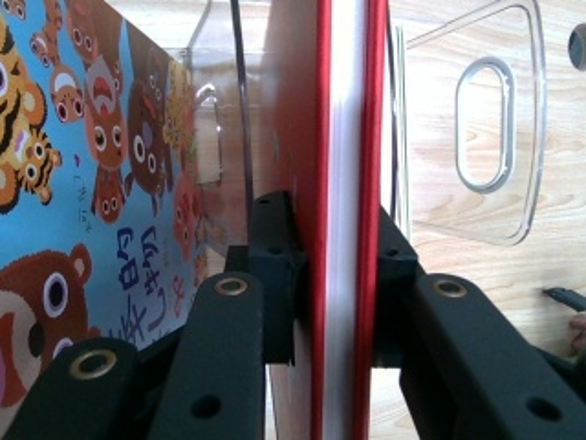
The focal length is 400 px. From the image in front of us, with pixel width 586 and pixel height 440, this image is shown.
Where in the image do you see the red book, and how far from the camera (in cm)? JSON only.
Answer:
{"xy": [343, 184], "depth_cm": 7.3}

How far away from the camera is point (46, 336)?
101 mm

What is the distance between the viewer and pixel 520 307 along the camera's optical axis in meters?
0.46

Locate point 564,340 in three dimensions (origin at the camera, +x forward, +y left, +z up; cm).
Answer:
(49.2, -32.8, -14.5)

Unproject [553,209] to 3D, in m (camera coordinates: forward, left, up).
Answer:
(0.459, -0.293, 0.011)

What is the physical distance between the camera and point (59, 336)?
4.22 inches

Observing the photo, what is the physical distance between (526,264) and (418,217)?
0.537 ft

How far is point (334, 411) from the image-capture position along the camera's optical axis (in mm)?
79

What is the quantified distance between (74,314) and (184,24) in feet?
0.78

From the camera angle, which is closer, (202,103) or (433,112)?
(202,103)

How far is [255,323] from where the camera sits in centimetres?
6.5

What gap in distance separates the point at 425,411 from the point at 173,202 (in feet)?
0.59

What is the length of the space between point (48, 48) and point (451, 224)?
375mm

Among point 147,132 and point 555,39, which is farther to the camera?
point 555,39

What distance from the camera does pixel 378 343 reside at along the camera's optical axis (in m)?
0.08

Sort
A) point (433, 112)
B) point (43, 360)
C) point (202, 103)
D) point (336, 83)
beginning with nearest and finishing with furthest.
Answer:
point (336, 83)
point (43, 360)
point (202, 103)
point (433, 112)

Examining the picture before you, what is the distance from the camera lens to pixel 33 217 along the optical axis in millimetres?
96

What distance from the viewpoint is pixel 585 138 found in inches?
18.35
